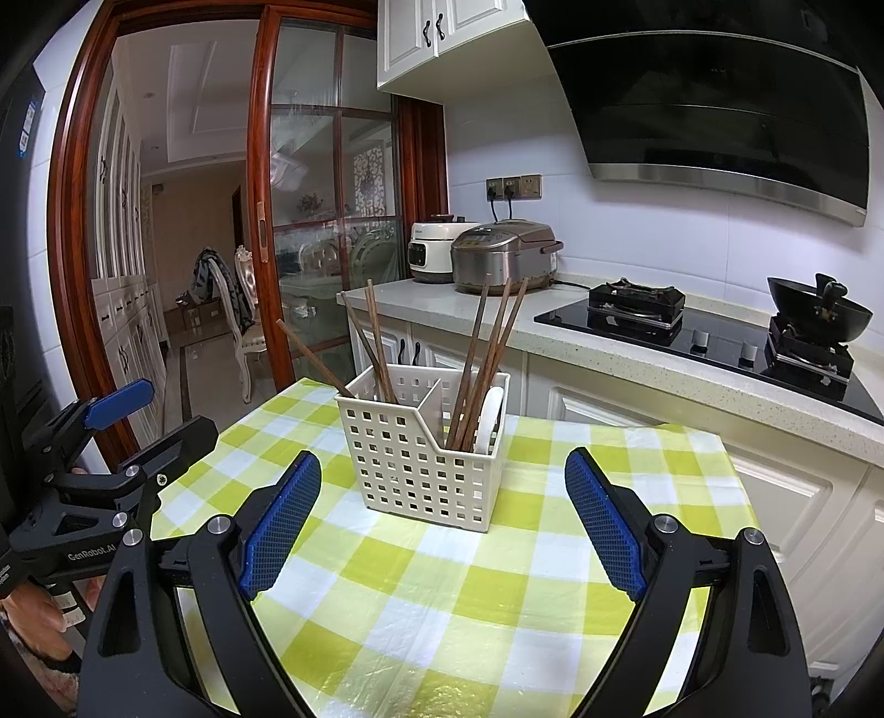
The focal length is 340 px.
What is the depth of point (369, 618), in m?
0.23
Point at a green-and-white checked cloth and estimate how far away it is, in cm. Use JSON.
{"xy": [385, 614], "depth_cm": 23.4}
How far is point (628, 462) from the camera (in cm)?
40.1
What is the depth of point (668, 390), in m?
0.45
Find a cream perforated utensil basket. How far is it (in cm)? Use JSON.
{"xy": [406, 474], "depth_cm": 31.3}
